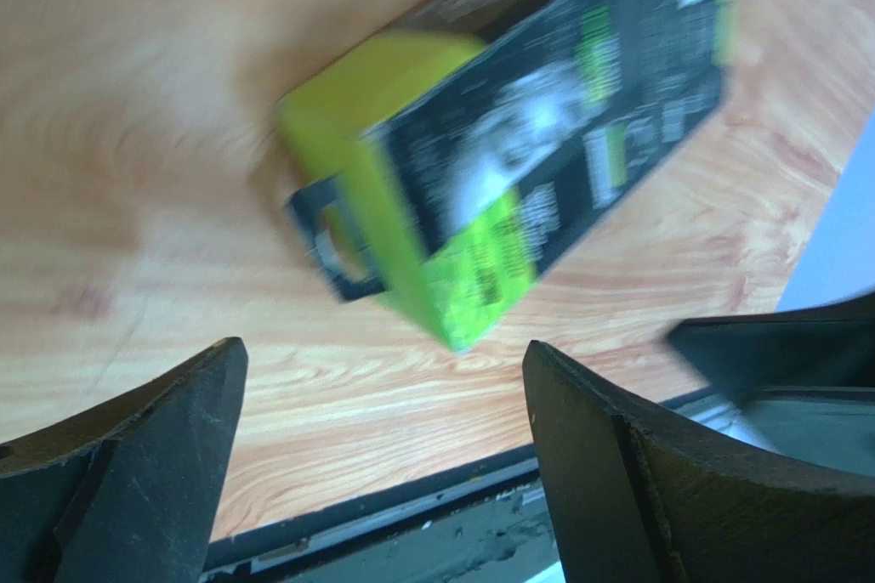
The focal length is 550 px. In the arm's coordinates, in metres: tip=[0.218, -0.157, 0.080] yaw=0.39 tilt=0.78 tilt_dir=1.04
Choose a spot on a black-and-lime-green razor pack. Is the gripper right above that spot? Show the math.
Black-and-lime-green razor pack: at (512, 136)
Where the gripper would land: (262, 266)
Offset right in the image ≈ 0.066 m
Offset up in the image ≈ 0.047 m
Image right, in the arm's axes = (cos(yaw), sin(yaw)) = (cos(0.39), sin(0.39)) = (0.925, 0.380)
Image up, in the arm's axes = (-sin(yaw), cos(yaw)) = (-0.380, 0.925)
Move = offset right × image right + offset up × image up = 0.066 × (0.925, 0.380) + 0.047 × (-0.380, 0.925) = (0.043, 0.069) m
Goal = tip + move = (0.218, -0.157) + (0.043, 0.069) = (0.261, -0.088) m
Distance to move = √(0.043² + 0.069²) = 0.081 m
Lined up (within 0.02 m)? 0.081 ≥ 0.02, so no
